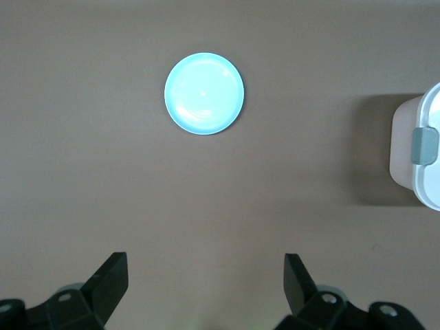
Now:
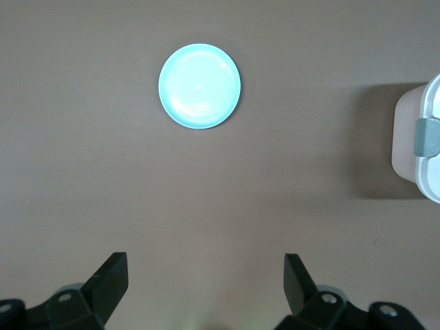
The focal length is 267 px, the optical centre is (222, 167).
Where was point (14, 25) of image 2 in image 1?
[27, 33]
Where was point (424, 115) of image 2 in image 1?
[420, 125]
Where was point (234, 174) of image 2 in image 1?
[236, 179]
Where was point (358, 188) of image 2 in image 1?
[357, 195]
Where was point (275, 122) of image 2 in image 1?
[277, 129]
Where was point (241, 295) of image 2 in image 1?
[241, 299]
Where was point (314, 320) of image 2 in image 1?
on the gripper
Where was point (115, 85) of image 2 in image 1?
[122, 91]
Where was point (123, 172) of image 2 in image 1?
[127, 176]
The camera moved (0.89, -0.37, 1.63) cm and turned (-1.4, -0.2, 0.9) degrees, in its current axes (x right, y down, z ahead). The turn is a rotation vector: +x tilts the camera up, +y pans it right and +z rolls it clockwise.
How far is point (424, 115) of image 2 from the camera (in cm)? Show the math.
In image 1: (420, 125)
Lens distortion: small
Corrected for the turn = (420, 125) rotated by (1.4, 0.2, -0.9) degrees = (422, 115)
Disparity in x = 422 - 424 = -2 px, too small to triangulate
Depth by eye ≈ 44.4 cm
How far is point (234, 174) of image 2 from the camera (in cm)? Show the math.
In image 1: (236, 179)
Lens distortion: small
Corrected for the turn = (236, 179) rotated by (1.4, 0.2, -0.9) degrees = (237, 172)
Disparity in x = 237 - 234 = 3 px, too small to triangulate
Depth by eye ≈ 63.6 cm
